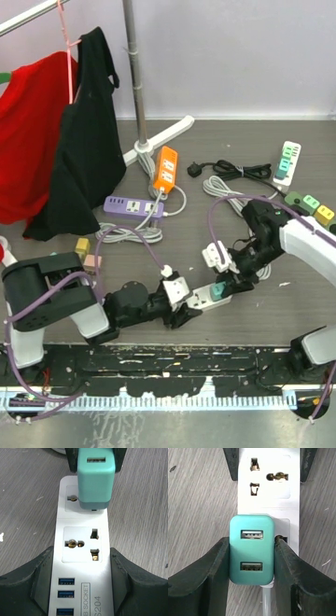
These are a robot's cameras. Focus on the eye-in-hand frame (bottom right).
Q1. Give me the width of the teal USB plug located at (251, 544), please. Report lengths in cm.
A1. Approximately 2.4 cm

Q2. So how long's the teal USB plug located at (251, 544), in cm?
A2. Approximately 4.0 cm

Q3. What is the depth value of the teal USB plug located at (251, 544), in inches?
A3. Approximately 5.1 in

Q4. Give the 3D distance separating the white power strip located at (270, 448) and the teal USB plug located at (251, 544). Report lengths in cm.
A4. Approximately 8.7 cm

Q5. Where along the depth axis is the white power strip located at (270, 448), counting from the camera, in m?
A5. Approximately 0.182 m

